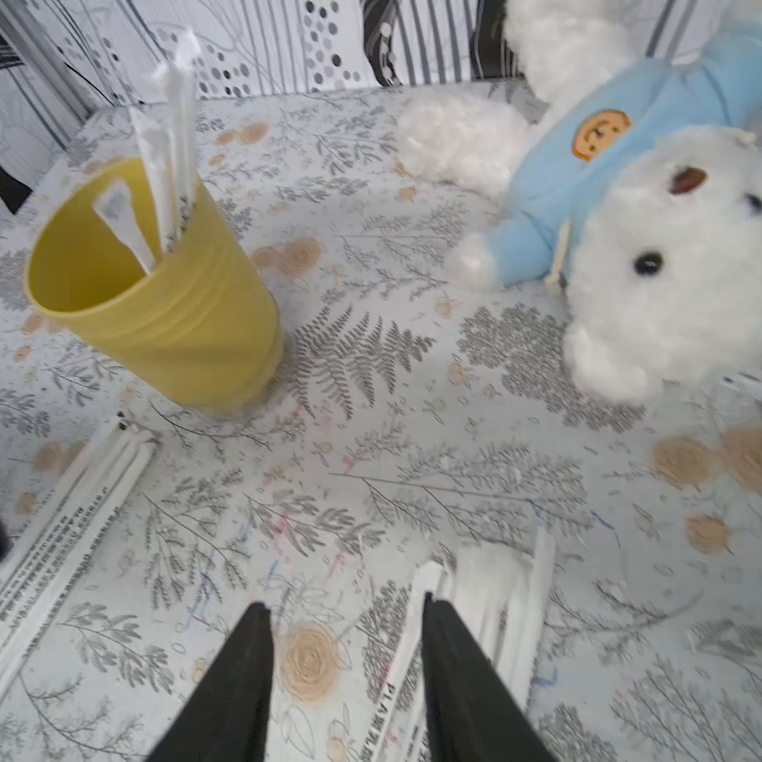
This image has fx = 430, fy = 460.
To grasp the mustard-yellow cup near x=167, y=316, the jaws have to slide left.
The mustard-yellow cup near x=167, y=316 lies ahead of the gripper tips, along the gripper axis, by six inches.
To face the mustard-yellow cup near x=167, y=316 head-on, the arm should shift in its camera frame up.
